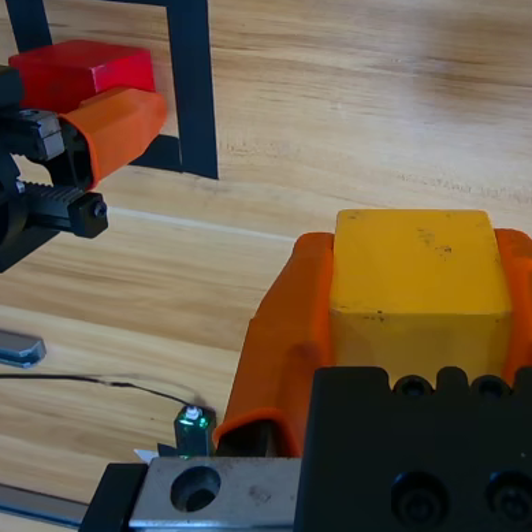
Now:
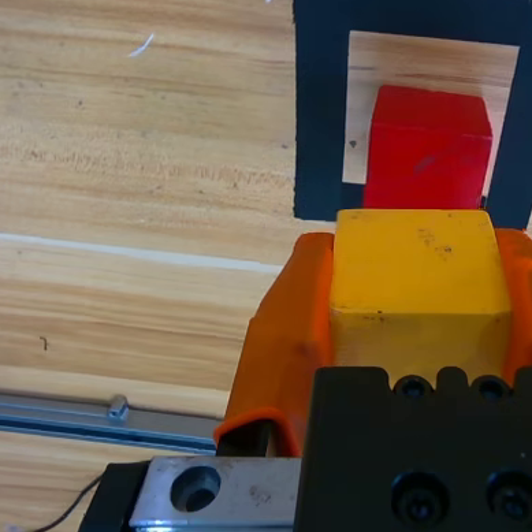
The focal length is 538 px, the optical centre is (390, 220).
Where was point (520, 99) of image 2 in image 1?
[179, 52]
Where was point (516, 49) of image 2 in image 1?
[164, 9]
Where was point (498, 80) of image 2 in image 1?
[159, 35]
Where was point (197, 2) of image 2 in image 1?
out of view
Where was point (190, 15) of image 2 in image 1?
out of view
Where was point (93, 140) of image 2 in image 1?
out of view
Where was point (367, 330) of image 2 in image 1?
moved
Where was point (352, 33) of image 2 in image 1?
out of view
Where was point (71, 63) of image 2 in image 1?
out of view
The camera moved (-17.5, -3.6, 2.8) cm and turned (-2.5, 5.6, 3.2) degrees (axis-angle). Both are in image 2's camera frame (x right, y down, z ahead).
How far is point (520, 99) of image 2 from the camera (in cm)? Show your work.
In image 1: (179, 52)
Lens distortion: small
Without the rotation = (179, 52) rotated by (2.5, -5.6, -3.2) degrees = (102, 32)
Shift in x = 102 − 520 = -418 px
Pixels from centre = 102 − 390 = -288 px
Depth = (focal length × move right − pixels from centre × move ahead) ÷ shift = (538 × (-17.5) − (-288) × 2.8) ÷ (-418) = (-9415 − (-806.4)) ÷ (-418) = -8608.6 ÷ (-418) = 20.6 cm
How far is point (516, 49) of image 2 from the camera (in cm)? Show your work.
In image 1: (164, 9)
Lens distortion: small
Without the rotation = (164, 9) rotated by (2.5, -5.6, -3.2) degrees = (81, -14)
Shift in x = 81 − 516 = -435 px
Pixels from centre = 81 − 390 = -309 px
Depth = (focal length × move right − pixels from centre × move ahead) ÷ shift = (538 × (-17.5) − (-309) × 2.8) ÷ (-435) = (-9415 − (-865.2)) ÷ (-435) = -8549.8 ÷ (-435) = 19.7 cm
